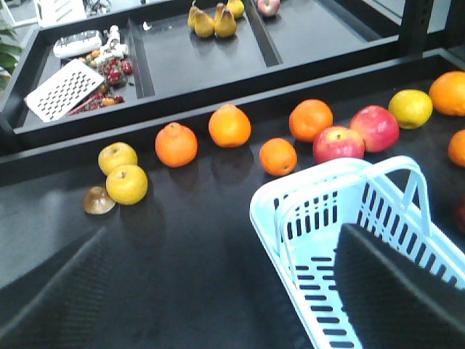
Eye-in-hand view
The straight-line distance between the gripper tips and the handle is 13 in.
